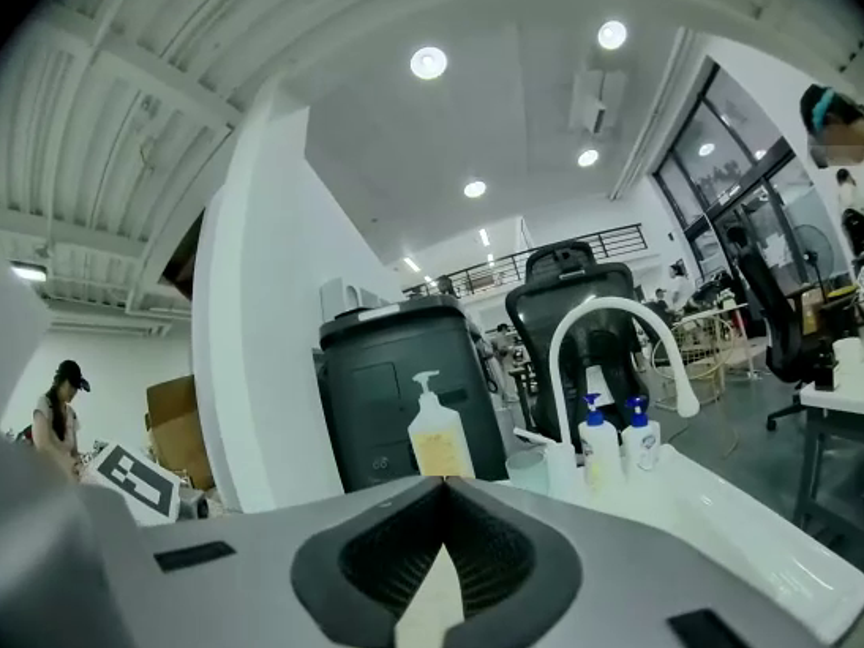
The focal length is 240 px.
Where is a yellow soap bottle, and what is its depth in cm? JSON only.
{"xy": [439, 430], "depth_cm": 42.4}
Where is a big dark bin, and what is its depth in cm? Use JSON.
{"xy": [397, 384], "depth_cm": 72.9}
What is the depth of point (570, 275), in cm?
79.4
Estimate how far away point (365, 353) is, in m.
0.742
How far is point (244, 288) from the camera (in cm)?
50.0
